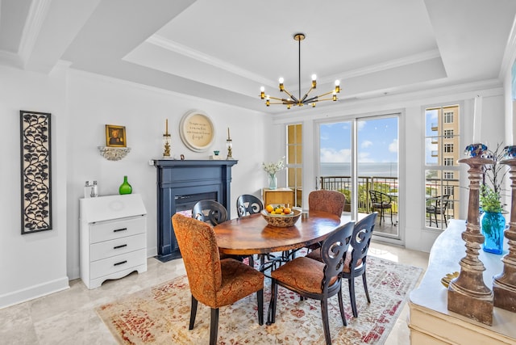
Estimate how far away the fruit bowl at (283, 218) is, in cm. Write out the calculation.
Opposite edges: (261, 213), (301, 213)
Actual size ≈ 40.0 cm
Size in the image = 301 - 261 = 40 px
Focal length ≈ 260 px
Depth = focal length * actual size / size in the image = 260 * 40.0 / 40 = 260.0 cm
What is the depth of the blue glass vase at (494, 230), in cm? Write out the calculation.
Opposite edges: (493, 212), (492, 253)
Actual size ≈ 27.4 cm
Size in the image = sqrt((493 - 492)^2 + (253 - 212)^2) = 41 px
Depth = focal length * actual size / size in the image = 260 * 27.4 / 41 = 173.8 cm
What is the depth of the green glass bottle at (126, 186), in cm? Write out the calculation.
Opposite edges: (125, 175), (125, 194)
Actual size ≈ 25.3 cm
Size in the image = 194 - 175 = 19 px
Depth = focal length * actual size / size in the image = 260 * 25.3 / 19 = 346.2 cm
